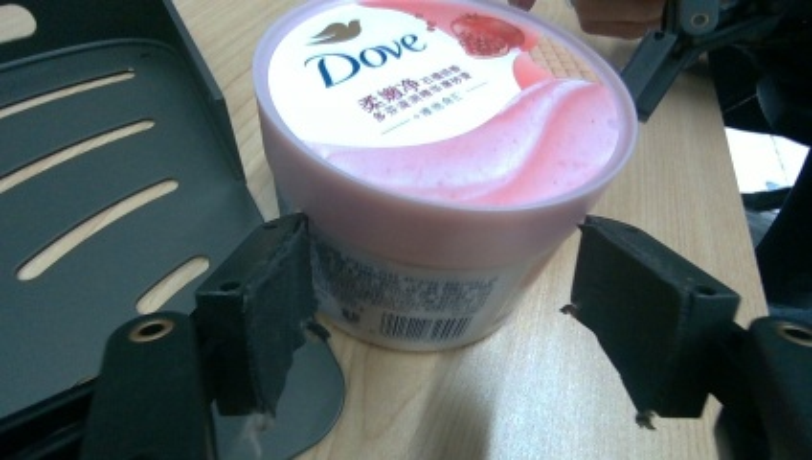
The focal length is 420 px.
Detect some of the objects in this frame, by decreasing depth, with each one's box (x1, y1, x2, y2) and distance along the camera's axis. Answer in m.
dark gray plastic rack: [0, 0, 341, 458]; 0.123 m
pink Dove tub: [253, 0, 636, 351]; 0.089 m

